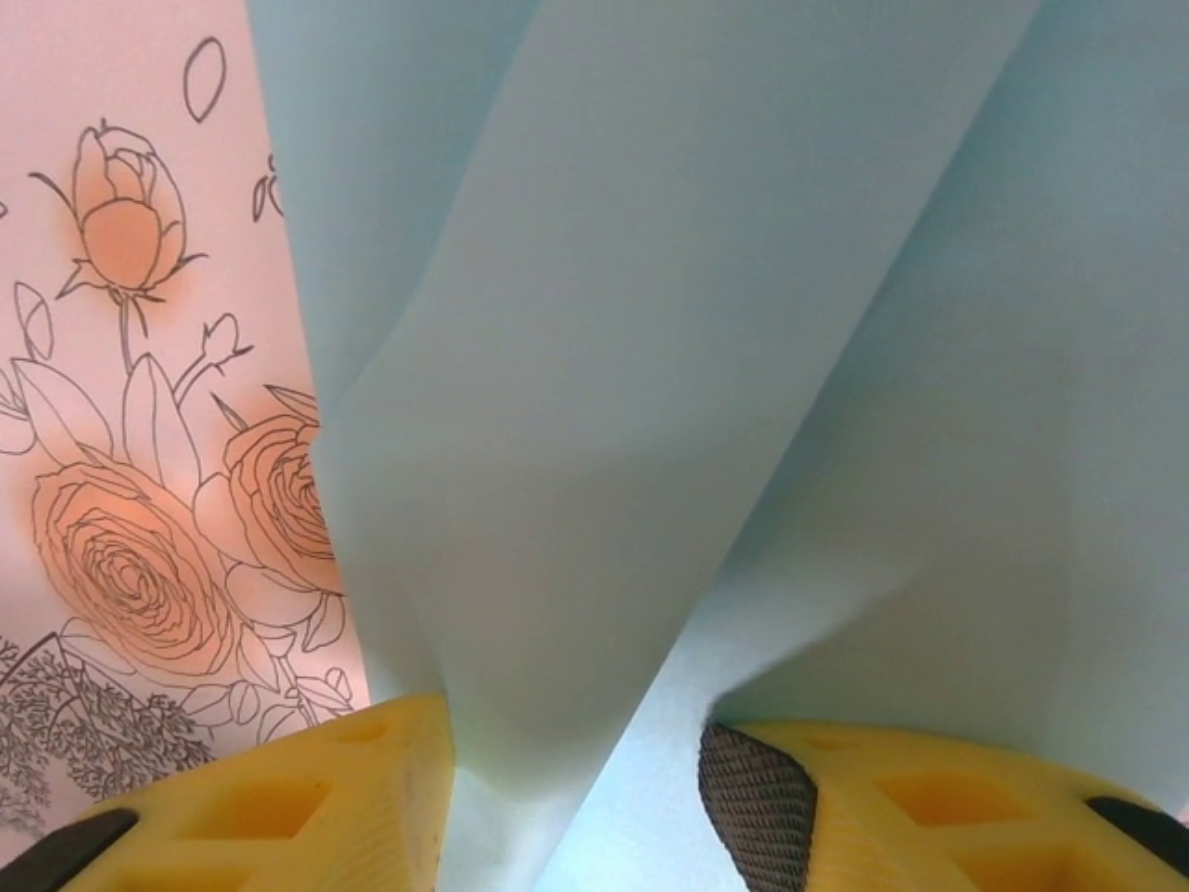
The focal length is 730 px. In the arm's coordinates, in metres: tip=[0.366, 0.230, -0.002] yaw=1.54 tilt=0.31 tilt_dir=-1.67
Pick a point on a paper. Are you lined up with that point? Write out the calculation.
Paper: pixel (699, 181)
Going straight down, the gripper lands at: (609, 722)
Offset right in the picture: about 0.010 m
Offset up in the picture: about 0.065 m
Picture right, in the arm's axes = (cos(yaw), sin(yaw)) = (cos(1.54), sin(1.54)) = (0.031, 1.000)
Picture up, in the arm's axes = (-sin(yaw), cos(yaw)) = (-1.000, 0.031)
Move = offset right * picture right + offset up * picture up = 0.010 * (0.031, 1.000) + 0.065 * (-1.000, 0.031) = (-0.065, 0.012) m
Target = tip + move = (0.366, 0.230) + (-0.065, 0.012) = (0.301, 0.242) m
Length of the move = sqrt((-0.065)^2 + 0.012^2) = 0.066 m
Lined up (within 0.02 m)? 0.066 >= 0.02, so no
